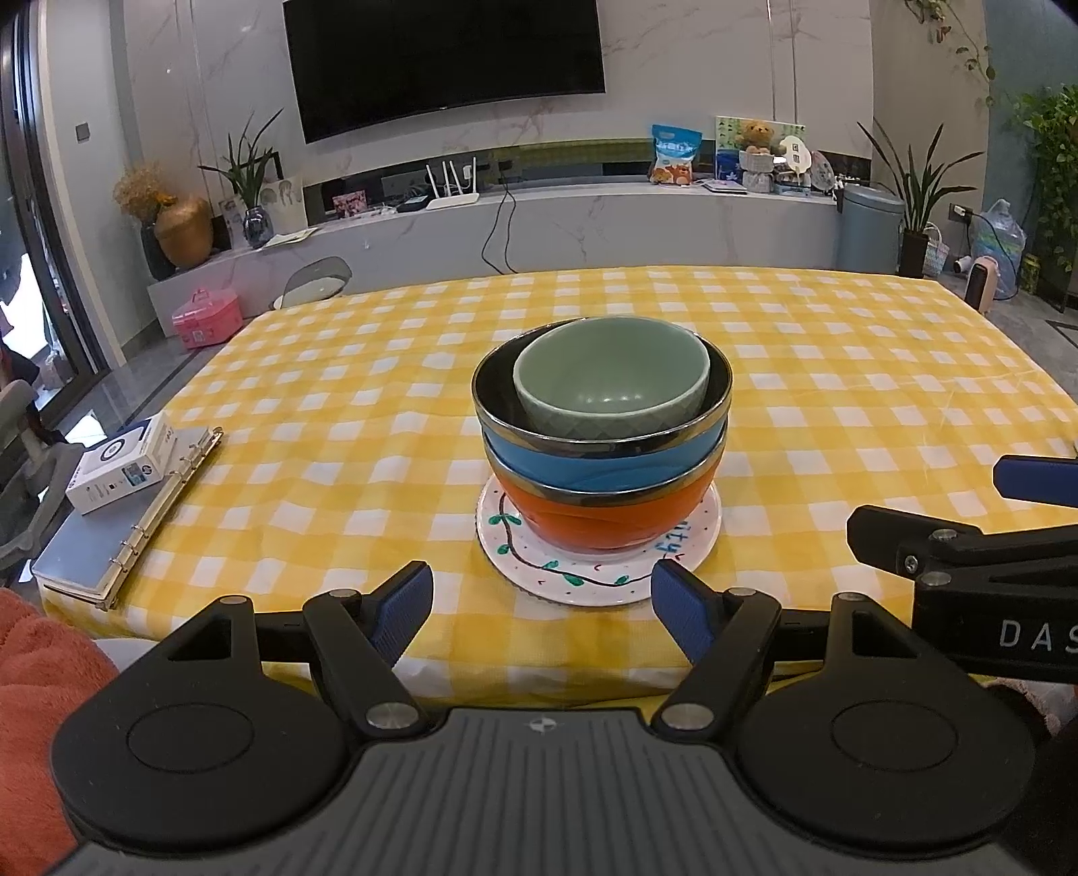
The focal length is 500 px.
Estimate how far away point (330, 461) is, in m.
0.382
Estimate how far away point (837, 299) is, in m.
0.545
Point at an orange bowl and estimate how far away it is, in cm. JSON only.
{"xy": [615, 527], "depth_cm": 22.2}
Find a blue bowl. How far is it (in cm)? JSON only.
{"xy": [566, 472], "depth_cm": 20.6}
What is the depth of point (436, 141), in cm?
167.4
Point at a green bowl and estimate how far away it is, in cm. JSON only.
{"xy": [597, 378], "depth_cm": 26.9}
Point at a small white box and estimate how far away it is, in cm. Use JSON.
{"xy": [129, 460], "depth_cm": 32.5}
